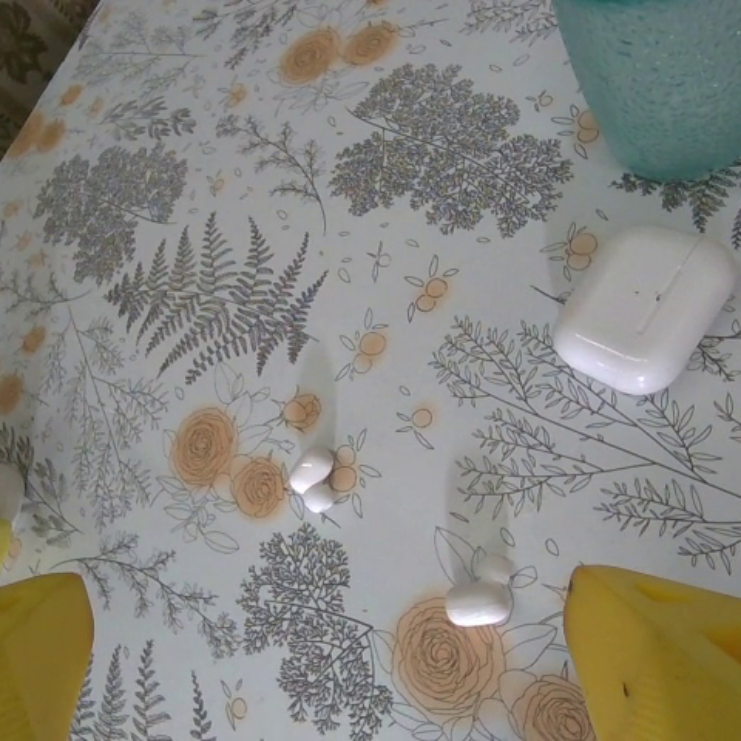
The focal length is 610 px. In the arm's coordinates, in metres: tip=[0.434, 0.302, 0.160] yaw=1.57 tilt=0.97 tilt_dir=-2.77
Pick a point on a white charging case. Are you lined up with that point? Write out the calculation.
White charging case: at (658, 284)
Going straight down, the gripper lands at: (518, 622)
Gap right in the picture ≈ 0.067 m
Gap up in the picture ≈ 0.102 m
Picture right, in the arm's axes = (cos(yaw), sin(yaw)) = (cos(1.57), sin(1.57)) = (0.001, 1.000)
Picture up, in the arm's axes = (-sin(yaw), cos(yaw)) = (-1.000, 0.001)
Move = gap right × picture right + gap up × picture up = 0.067 × (0.001, 1.000) + 0.102 × (-1.000, 0.001) = (-0.102, 0.067) m
Target = tip + move = (0.434, 0.302) + (-0.102, 0.067) = (0.332, 0.369) m
Distance to move = √((-0.102)² + 0.067²) = 0.122 m
Lined up (within 0.02 m)? 0.122 ≥ 0.02, so no
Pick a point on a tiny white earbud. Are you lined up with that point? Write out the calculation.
Tiny white earbud: at (314, 463)
Going straight down, the gripper lands at: (518, 622)
Gap right in the picture ≈ -0.071 m
Gap up in the picture ≈ 0.063 m
Picture right, in the arm's axes = (cos(yaw), sin(yaw)) = (cos(1.57), sin(1.57)) = (0.001, 1.000)
Picture up, in the arm's axes = (-sin(yaw), cos(yaw)) = (-1.000, 0.001)
Move = gap right × picture right + gap up × picture up = -0.071 × (0.001, 1.000) + 0.063 × (-1.000, 0.001) = (-0.063, -0.071) m
Target = tip + move = (0.434, 0.302) + (-0.063, -0.071) = (0.371, 0.231) m
Distance to move = √((-0.063)² + (-0.071)²) = 0.095 m
Lined up (within 0.02 m)? 0.095 ≥ 0.02, so no
